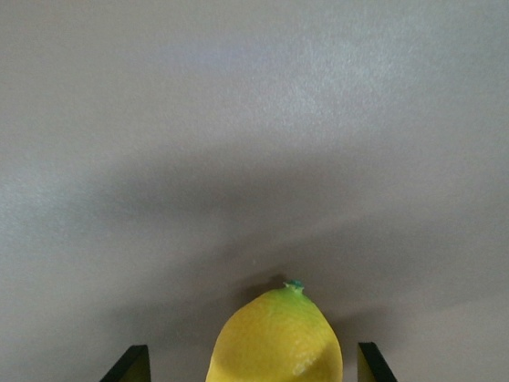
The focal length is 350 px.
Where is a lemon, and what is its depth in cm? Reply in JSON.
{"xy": [274, 376], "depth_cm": 13.8}
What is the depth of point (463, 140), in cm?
16.6
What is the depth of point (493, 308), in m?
0.187
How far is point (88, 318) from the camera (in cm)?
19.3
